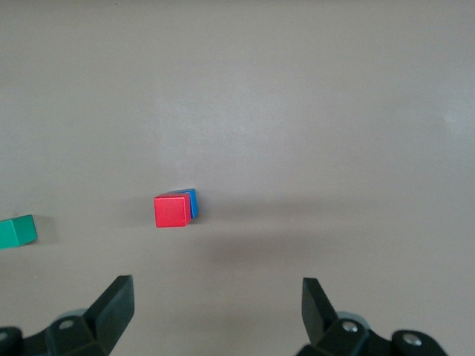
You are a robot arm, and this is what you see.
Q: In a mirror-image copy of the picture, is the blue block at (194, 193) farther left than the green cube at (18, 230)?
[a] yes
[b] no
A: [a] yes
Q: Does moving the blue block at (194, 193) rightward, as the camera sees it, eat into the gap between it and the green cube at (18, 230)?
[a] yes
[b] no
A: [b] no
